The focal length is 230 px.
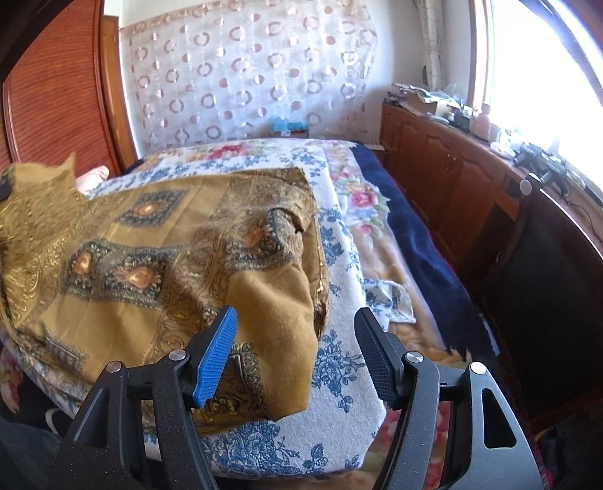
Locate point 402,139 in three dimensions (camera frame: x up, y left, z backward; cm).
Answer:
(87.7, -85.4, -155.0)

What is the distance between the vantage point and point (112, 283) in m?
0.18

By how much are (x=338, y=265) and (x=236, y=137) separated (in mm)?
2108

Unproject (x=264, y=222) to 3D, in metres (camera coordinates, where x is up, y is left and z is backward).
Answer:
(0.025, 0.029, -0.213)

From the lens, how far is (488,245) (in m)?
0.87

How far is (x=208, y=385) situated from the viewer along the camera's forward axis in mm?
69

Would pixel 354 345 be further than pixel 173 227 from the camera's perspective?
No

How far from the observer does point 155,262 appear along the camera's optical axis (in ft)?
0.67

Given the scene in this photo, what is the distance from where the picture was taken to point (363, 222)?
2.332 ft

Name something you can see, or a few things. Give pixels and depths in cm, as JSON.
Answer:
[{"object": "wooden cabinet", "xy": [444, 181], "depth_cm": 111.2}, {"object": "gold cloth", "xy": [158, 264], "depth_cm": 20.3}, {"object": "blue-flowered sheet", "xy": [339, 362], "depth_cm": 14.6}]

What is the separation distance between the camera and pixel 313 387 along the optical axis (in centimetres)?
13.3

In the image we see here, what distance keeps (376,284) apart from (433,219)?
3.616 ft

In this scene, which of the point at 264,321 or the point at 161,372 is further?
the point at 264,321

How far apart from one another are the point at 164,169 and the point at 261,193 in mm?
291

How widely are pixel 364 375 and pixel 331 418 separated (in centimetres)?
3.7

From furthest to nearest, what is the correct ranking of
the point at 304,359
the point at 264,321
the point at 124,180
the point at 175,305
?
the point at 124,180, the point at 175,305, the point at 264,321, the point at 304,359

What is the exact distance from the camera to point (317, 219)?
0.855ft

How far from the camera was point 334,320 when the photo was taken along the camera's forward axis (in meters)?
0.17
